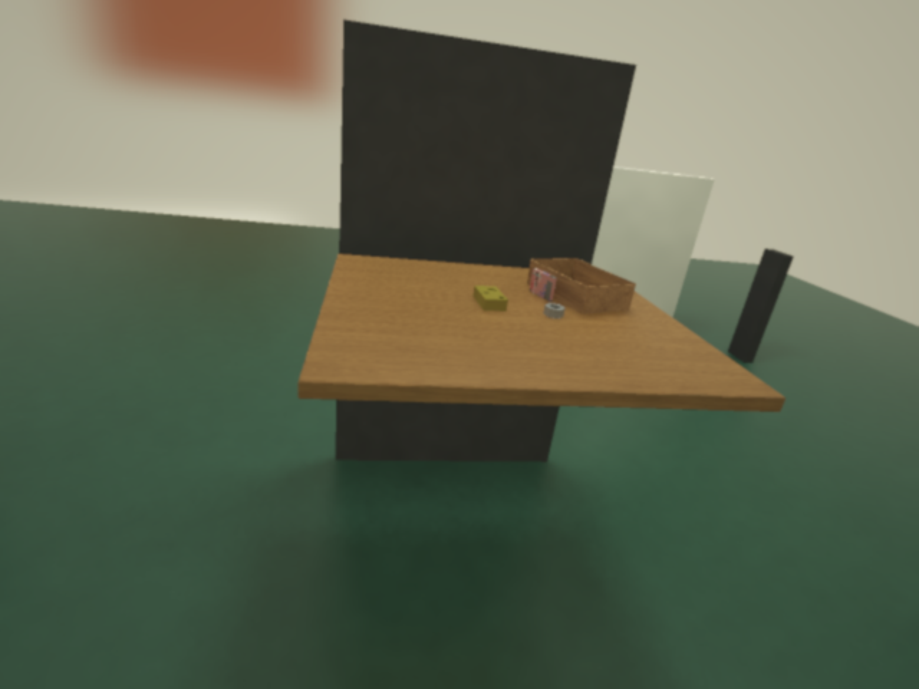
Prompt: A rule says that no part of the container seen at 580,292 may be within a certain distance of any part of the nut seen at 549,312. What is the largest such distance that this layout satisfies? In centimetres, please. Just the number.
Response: 5.4

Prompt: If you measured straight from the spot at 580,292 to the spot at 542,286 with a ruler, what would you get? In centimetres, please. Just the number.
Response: 11.0

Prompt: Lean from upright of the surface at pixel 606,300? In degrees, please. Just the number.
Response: 0

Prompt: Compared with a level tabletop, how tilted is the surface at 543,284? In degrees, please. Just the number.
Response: 90

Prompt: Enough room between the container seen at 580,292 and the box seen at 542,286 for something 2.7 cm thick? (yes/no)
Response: no

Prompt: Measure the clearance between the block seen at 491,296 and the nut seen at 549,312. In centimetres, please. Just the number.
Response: 8.3

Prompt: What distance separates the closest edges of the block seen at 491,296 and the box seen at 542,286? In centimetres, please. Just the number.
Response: 12.0

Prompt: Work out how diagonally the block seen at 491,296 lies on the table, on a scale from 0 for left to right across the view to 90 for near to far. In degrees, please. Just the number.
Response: 77

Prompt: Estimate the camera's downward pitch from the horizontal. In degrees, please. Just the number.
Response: 24

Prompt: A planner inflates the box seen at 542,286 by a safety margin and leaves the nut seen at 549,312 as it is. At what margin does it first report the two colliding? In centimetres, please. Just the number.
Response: 7.6

